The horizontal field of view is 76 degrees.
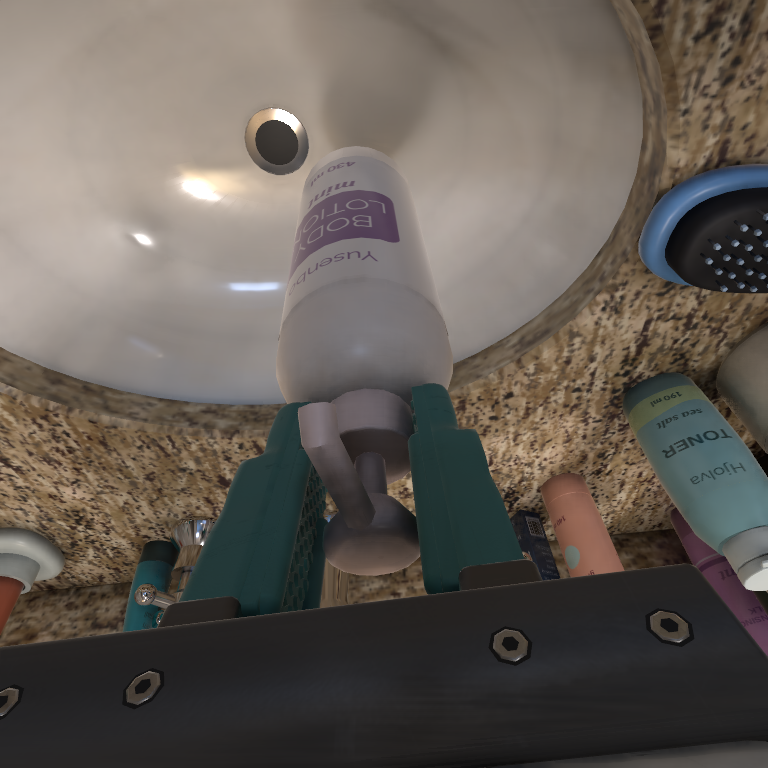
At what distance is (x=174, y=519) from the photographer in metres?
0.423

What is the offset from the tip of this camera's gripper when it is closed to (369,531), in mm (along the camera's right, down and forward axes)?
(1, 19, -38)

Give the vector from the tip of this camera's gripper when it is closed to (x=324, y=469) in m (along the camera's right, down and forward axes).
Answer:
(-0.007, 0.002, -0.053)

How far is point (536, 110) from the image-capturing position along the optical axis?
1.041 feet

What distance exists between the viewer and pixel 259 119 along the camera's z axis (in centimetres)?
35.8

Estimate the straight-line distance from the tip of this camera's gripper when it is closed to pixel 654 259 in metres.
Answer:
0.202

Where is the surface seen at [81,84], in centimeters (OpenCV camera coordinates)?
(-19.9, -19.7, 32.3)

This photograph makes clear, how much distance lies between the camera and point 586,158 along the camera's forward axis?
0.993ft

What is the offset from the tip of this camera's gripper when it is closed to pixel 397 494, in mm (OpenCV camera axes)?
(16, 79, 265)

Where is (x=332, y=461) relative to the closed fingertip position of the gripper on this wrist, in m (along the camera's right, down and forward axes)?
(-0.006, 0.000, -0.054)

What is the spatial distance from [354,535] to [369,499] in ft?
0.033

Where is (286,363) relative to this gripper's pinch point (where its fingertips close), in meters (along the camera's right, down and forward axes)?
(-0.026, -0.022, 0.005)

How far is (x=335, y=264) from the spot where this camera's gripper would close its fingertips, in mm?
60

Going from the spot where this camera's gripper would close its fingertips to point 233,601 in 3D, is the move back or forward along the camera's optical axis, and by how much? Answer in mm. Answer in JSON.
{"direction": "back", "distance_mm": 74}

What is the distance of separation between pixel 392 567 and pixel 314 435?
5.1 cm

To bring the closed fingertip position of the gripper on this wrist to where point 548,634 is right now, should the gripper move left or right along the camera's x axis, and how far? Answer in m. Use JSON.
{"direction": "right", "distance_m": 0.024}

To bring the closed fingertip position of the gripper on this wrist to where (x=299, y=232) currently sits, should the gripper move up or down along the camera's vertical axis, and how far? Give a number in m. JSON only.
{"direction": "up", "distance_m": 0.081}

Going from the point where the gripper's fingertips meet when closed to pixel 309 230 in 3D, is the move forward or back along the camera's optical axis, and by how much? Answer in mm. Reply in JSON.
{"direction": "forward", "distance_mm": 49}

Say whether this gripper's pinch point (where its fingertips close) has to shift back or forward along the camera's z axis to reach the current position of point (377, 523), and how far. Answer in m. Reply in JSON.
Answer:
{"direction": "back", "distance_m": 0.038}
